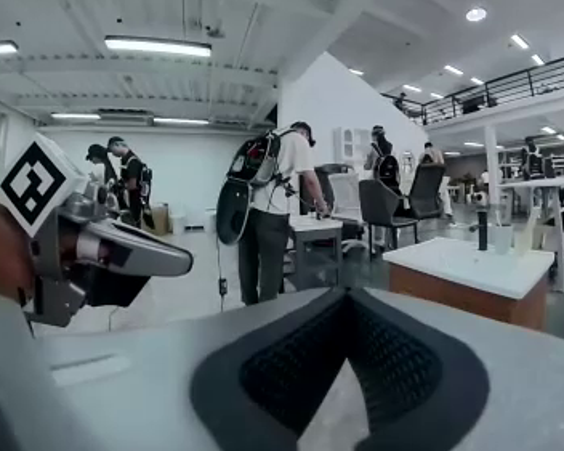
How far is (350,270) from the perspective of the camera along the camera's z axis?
2.201m

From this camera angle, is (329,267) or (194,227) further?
(194,227)

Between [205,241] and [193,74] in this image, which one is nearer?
[193,74]

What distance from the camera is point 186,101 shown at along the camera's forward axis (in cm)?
466.0

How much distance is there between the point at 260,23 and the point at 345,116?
8.247 ft

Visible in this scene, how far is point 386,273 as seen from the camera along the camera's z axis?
6.579 feet

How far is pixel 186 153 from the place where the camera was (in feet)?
19.104

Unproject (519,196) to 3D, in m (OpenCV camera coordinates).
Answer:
(4.408, -0.319, 3.160)

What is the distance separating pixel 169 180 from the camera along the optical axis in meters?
5.919

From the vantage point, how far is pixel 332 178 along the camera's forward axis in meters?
2.430

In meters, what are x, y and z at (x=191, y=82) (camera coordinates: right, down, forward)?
(-1.689, -2.356, 3.773)

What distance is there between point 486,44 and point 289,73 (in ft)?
20.374

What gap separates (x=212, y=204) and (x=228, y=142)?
1606mm

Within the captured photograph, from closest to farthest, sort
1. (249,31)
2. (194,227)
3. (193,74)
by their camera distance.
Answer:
(249,31) → (193,74) → (194,227)

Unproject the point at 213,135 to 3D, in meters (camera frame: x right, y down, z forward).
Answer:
(-1.760, -2.146, 5.833)

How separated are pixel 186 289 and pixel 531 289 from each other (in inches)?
113.68

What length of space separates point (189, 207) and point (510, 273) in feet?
20.962

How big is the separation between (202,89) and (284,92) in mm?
1922

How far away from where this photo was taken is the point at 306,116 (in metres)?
3.716

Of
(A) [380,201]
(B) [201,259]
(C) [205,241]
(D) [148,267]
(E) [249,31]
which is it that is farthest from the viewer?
(C) [205,241]

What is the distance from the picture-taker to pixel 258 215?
5.593 feet

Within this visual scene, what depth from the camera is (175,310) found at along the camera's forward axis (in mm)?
2247

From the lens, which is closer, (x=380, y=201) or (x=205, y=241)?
(x=380, y=201)
